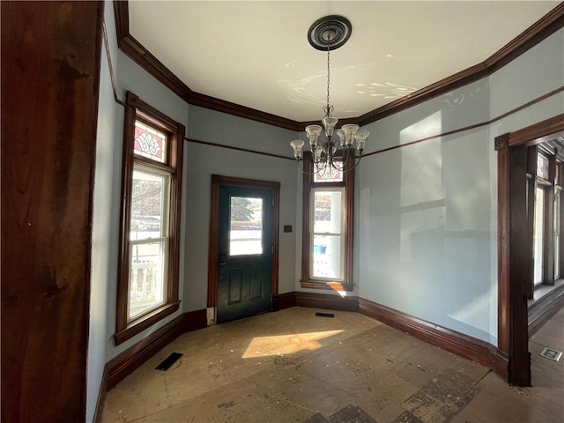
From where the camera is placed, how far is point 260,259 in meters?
3.73

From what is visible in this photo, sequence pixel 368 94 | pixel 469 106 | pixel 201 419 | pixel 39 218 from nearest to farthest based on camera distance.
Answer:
pixel 39 218, pixel 201 419, pixel 469 106, pixel 368 94

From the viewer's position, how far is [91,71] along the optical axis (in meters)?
0.78

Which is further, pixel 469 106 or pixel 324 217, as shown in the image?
pixel 324 217

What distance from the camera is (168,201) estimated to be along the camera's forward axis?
2895 millimetres

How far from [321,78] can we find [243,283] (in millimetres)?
2917

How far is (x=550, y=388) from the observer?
2141mm

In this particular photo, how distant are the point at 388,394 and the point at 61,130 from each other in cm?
274

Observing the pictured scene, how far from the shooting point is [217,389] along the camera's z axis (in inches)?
82.0

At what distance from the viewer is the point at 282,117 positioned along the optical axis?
3898 mm

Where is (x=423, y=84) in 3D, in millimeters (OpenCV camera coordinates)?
(1696, -1527, 2893)

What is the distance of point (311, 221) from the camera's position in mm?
4074

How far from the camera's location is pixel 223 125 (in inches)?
136

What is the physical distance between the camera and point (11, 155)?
0.71m

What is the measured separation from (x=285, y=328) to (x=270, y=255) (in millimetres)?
1072

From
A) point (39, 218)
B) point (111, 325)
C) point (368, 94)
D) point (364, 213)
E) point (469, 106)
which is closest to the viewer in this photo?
point (39, 218)

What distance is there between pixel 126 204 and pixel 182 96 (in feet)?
5.33

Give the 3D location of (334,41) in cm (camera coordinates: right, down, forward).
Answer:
(47, -153, 218)

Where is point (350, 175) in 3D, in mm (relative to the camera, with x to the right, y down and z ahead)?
(1110, -580, 3922)

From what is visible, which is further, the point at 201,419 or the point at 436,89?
the point at 436,89

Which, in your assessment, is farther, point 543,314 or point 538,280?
point 538,280

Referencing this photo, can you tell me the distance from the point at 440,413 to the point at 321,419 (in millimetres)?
931

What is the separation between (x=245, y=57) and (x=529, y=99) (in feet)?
8.62
